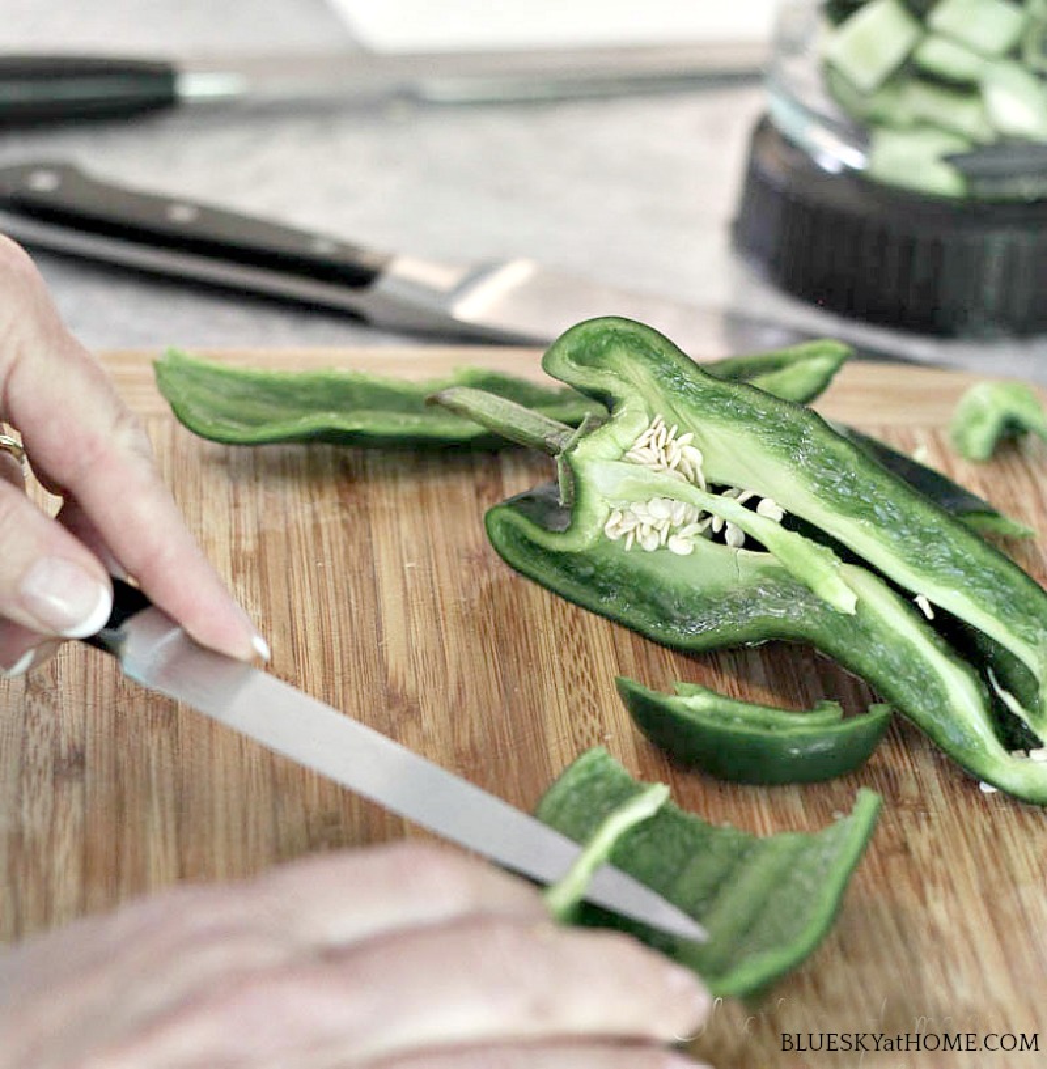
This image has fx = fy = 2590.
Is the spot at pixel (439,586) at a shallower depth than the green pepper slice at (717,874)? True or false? False
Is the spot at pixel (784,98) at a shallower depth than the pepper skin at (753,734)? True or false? False
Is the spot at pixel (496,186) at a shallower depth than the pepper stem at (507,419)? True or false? False
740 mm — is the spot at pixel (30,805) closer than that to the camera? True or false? True
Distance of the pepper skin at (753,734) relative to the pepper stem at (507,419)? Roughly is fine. About 9 cm
